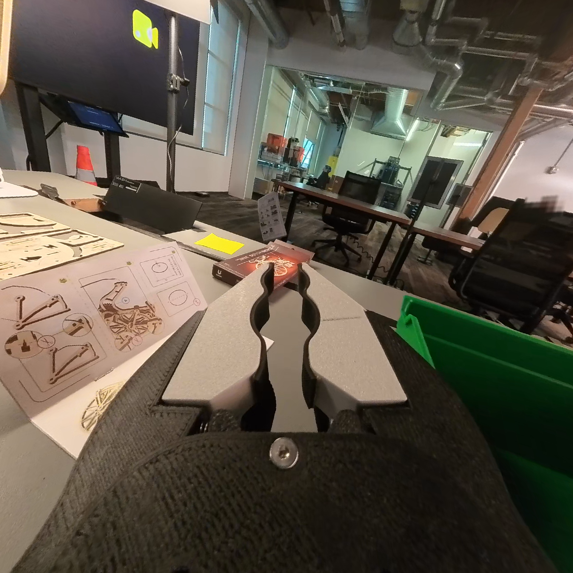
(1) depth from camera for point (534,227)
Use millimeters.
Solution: Approx. 1385 mm
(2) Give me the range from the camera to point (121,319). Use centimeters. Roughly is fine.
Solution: Approx. 20 cm
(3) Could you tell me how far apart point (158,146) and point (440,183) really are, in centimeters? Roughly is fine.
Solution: Approx. 347 cm
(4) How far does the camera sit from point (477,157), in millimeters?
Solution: Approx. 4840 mm
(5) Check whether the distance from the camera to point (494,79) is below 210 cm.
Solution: No
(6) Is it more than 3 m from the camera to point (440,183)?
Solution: No
